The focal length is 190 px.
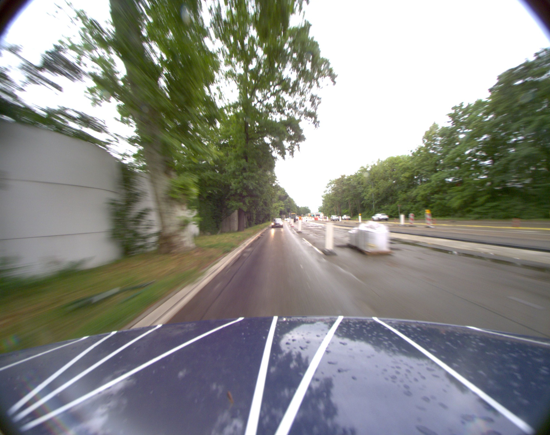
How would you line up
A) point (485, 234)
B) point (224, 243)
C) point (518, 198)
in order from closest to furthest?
point (224, 243), point (485, 234), point (518, 198)

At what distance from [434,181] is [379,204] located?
15.4 m

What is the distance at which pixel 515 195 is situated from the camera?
2260 cm

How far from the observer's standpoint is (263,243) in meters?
12.7

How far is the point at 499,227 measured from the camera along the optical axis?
52.4ft

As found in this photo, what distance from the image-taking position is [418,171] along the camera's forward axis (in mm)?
37279

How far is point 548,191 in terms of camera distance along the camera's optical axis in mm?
19382

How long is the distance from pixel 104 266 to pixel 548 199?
1416 inches

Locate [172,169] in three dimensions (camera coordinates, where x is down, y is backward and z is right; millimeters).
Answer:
(-1860, -7220, -3879)

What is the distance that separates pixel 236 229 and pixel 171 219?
59.8ft

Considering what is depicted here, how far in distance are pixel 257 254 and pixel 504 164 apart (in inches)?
1050

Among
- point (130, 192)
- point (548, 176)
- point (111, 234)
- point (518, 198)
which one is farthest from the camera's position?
point (518, 198)

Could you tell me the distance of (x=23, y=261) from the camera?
5029 millimetres

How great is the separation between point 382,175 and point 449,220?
2739cm

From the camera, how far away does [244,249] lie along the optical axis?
32.9ft

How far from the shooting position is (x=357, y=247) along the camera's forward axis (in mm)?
8653

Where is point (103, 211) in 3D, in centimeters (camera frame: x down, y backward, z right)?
(-30, -693, -620)

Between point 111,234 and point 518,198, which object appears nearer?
point 111,234

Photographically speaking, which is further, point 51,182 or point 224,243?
point 224,243

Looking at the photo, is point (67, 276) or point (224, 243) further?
point (224, 243)

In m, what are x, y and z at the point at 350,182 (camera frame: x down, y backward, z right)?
(-10.73, -56.75, 21.98)

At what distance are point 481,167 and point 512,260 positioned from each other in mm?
29487

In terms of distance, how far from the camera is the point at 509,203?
21.0 m
